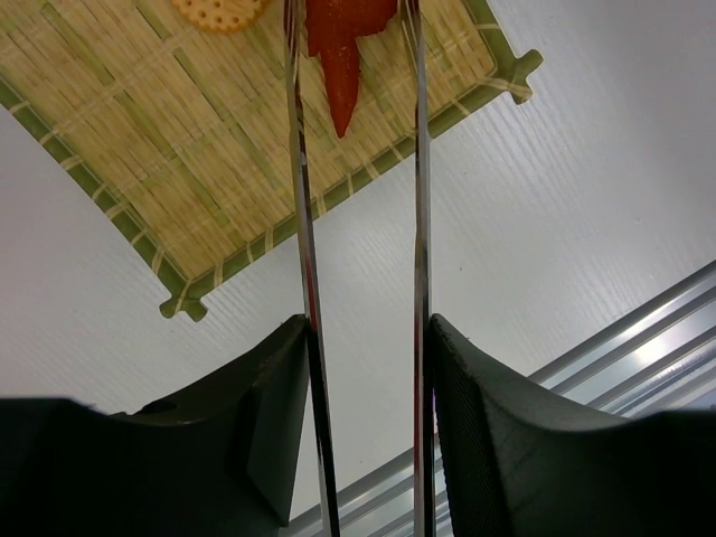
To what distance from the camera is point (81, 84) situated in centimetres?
20.3

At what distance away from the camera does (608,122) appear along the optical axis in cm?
23.7

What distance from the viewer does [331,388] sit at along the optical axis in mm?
287

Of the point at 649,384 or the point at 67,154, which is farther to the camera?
the point at 649,384

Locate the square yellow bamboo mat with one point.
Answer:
(168, 168)

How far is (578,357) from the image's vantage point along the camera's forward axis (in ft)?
0.973

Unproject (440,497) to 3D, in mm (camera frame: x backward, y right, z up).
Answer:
(-323, 57, -170)

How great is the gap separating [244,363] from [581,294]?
243 mm

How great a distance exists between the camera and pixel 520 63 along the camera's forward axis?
0.198m

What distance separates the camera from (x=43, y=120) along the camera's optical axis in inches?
8.08

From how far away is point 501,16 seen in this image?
0.698 feet

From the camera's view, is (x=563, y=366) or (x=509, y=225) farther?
(x=563, y=366)

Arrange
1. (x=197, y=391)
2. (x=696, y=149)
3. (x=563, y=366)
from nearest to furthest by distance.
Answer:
(x=197, y=391)
(x=696, y=149)
(x=563, y=366)

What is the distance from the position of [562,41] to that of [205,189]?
0.647 ft

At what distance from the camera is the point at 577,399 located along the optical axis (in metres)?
0.310

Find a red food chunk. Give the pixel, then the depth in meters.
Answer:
[336,57], 0.202 meters

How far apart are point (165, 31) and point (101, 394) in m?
0.215

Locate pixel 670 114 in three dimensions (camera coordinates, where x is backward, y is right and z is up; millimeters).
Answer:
(-239, 170, 85)

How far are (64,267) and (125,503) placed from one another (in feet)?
0.795
